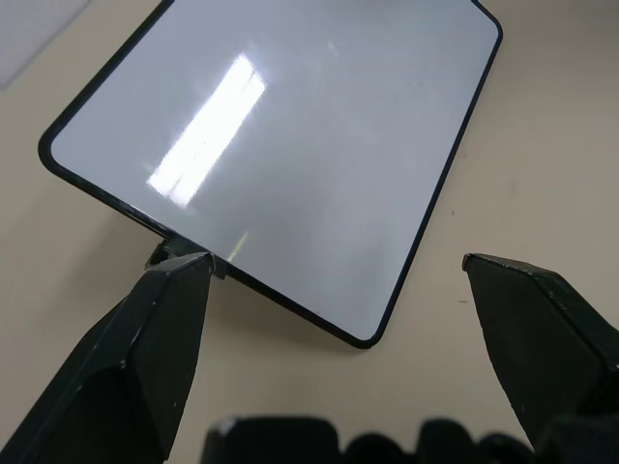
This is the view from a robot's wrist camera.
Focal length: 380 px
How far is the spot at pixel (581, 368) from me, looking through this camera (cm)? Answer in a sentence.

Relative to the camera, the spot at pixel (581, 368) sits at a depth of 6.2 centimetres.

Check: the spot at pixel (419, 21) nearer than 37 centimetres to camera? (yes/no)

yes

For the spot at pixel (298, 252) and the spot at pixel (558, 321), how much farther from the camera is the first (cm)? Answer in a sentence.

From the camera, the spot at pixel (298, 252) is more distant than the spot at pixel (558, 321) by 13.7 centimetres.

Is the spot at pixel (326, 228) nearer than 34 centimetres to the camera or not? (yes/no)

yes

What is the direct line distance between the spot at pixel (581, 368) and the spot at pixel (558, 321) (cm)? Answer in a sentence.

The spot at pixel (581, 368) and the spot at pixel (558, 321) sit about 0.8 centimetres from each other.

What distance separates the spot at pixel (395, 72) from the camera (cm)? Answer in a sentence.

The spot at pixel (395, 72) sits 25.0 centimetres from the camera.

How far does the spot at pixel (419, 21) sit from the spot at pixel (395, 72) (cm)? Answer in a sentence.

The real-world distance between the spot at pixel (395, 72) and the spot at pixel (419, 21) is approximately 5.3 centimetres.

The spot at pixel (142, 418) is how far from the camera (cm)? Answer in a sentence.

In camera coordinates, the spot at pixel (142, 418) has a depth of 6.3 centimetres.

